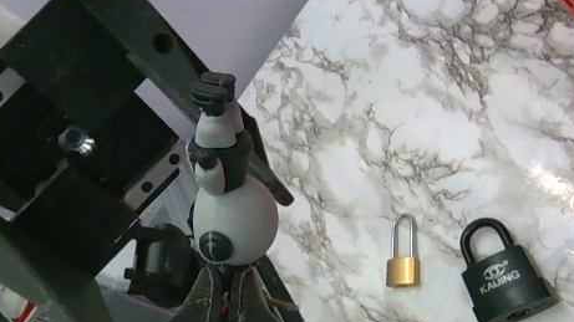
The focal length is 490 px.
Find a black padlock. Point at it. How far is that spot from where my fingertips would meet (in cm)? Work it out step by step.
Where the fingertips would meet: pixel (232, 275), depth ≈ 14.9 cm
Black padlock: pixel (507, 289), depth ≈ 36.6 cm
Ahead = object depth - fingertip depth = 36.6 - 14.9 = 21.7 cm
Right of the fingertips ≈ 19.8 cm
Down from the fingertips ≈ 4.0 cm
Distance = √(ahead² + right² + down²) = √(21.7² + 19.8² + 4.0²) = 29.6 cm
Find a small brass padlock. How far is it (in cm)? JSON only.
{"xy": [402, 266], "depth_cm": 45.5}
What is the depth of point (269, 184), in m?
0.184
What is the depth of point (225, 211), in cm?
13.0
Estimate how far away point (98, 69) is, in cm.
21.5
